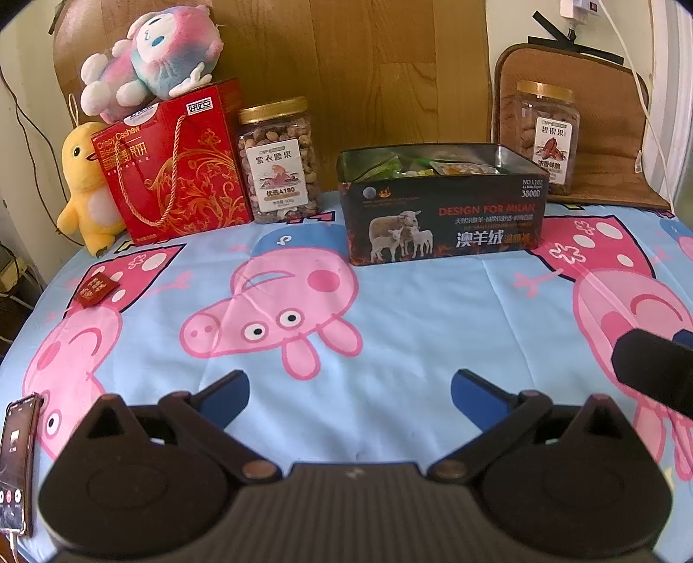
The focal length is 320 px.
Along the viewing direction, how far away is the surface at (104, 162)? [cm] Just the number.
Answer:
31.9
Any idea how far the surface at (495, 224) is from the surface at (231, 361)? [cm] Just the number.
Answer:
26.3
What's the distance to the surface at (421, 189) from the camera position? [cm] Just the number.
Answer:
25.9
